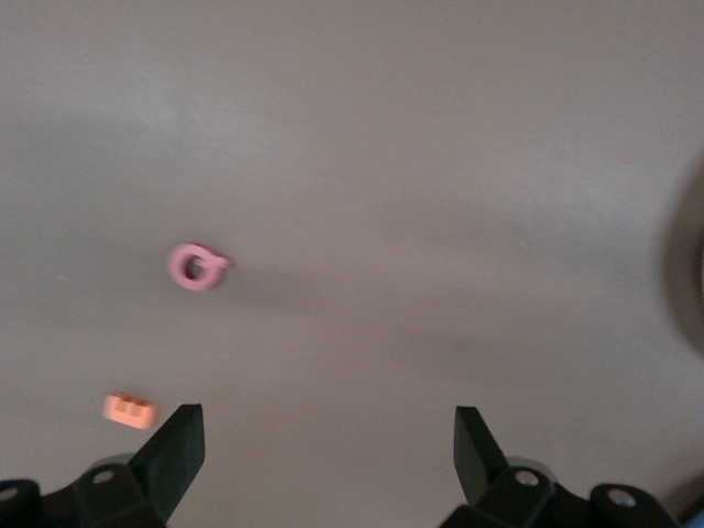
Do you have the pink letter in sight? Answer yes or no.
Yes.
Check whether the width of the orange letter at [131, 409] is under 35 millimeters. Answer yes or no.
Yes.
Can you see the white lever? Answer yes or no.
No.
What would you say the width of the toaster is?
Toaster not visible.
